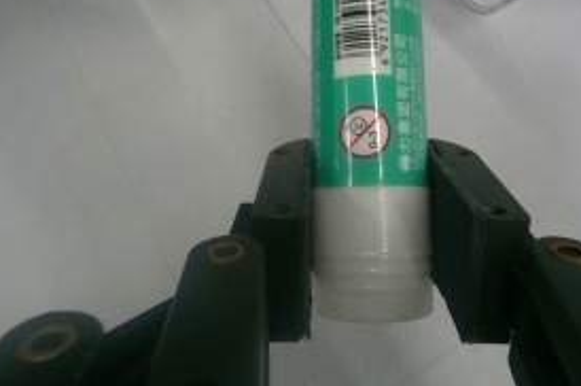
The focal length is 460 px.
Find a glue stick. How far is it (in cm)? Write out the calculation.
Pixel: (370, 191)
Edge pixels: (314, 111), (422, 108)
Size in pixels = √((422 − 314)² + (111 − 108)²) = 108 px
True size ≈ 2.2 cm
Distance from the camera = focal length × true size / size in pixels = 460 × 2.2 / 108 = 9.4 cm
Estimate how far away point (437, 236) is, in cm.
8.7
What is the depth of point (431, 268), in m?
0.089
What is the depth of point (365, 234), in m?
0.085
